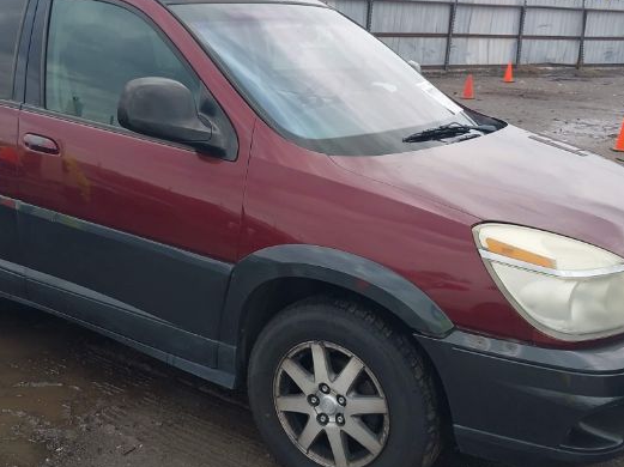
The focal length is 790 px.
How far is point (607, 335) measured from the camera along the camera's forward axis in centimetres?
259

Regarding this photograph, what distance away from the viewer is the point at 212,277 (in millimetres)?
3052

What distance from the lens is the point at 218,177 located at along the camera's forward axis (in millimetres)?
2989

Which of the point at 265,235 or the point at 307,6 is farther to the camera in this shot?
the point at 307,6

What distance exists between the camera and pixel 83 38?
3469mm

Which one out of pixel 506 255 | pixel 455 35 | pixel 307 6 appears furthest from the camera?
pixel 455 35

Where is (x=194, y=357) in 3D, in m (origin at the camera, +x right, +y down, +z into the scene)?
(-0.48, 0.51, 3.23)

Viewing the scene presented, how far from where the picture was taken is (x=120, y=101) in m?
3.01

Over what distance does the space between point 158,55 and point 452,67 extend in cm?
2134

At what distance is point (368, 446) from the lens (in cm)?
285

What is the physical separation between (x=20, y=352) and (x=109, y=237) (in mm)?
1148

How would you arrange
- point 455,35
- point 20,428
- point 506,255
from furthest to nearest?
1. point 455,35
2. point 20,428
3. point 506,255

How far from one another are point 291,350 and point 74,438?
1.07m

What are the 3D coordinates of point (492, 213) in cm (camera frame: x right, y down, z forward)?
(60, -7, 270)

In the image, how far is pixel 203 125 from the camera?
2.99 meters

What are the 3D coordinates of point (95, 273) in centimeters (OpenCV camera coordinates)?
(-94, 17, 340)

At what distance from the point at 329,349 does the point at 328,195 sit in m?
0.55

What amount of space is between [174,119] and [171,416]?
137cm

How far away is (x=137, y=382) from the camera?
149 inches

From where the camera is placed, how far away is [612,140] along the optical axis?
11995 mm

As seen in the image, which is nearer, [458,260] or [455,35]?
[458,260]

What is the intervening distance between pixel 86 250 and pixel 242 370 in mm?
866

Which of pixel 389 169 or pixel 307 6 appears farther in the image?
pixel 307 6
